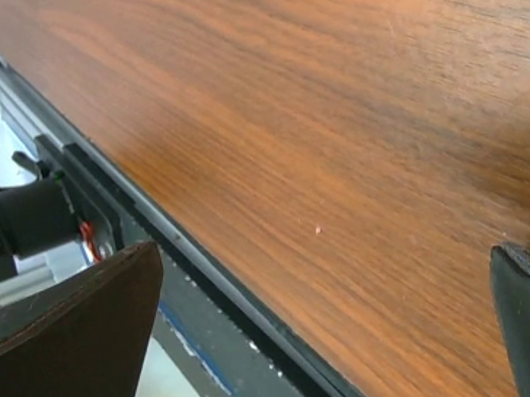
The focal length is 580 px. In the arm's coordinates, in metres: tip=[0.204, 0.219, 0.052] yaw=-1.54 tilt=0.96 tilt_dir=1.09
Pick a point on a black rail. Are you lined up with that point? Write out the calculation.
Black rail: pixel (259, 365)
Spot straight below the gripper: (434, 203)
Offset right in the image: about -0.113 m
Offset up in the image: about -0.153 m
Image right, in the arm's axes = (cos(yaw), sin(yaw)) = (cos(-1.54), sin(-1.54)) = (0.031, -1.000)
Image up, in the arm's axes = (-sin(yaw), cos(yaw)) = (1.000, 0.031)
Move = offset right * image right + offset up * image up = -0.113 * (0.031, -1.000) + (-0.153) * (1.000, 0.031) = (-0.157, 0.108) m
Target = tip + move = (0.204, 0.219) + (-0.157, 0.108) = (0.047, 0.327) m
Distance to move = sqrt((-0.157)^2 + 0.108^2) = 0.191 m
Lined up (within 0.02 m)? 0.191 >= 0.02, so no
